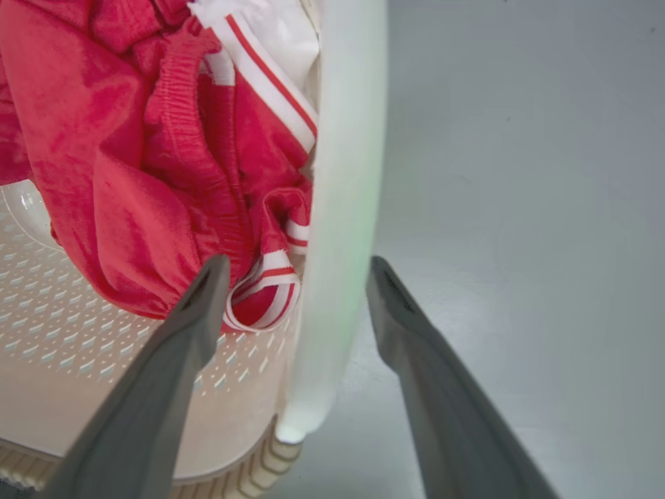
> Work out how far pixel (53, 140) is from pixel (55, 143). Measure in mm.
Roughly 2 millimetres.
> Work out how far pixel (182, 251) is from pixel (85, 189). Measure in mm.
Roughly 72 millimetres.
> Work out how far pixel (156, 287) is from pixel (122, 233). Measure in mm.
Roughly 32 millimetres.
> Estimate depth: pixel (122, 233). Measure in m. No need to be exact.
Its depth is about 0.16 metres.
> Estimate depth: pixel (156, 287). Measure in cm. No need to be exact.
Estimated at 17 centimetres.
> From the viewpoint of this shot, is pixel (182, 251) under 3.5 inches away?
no
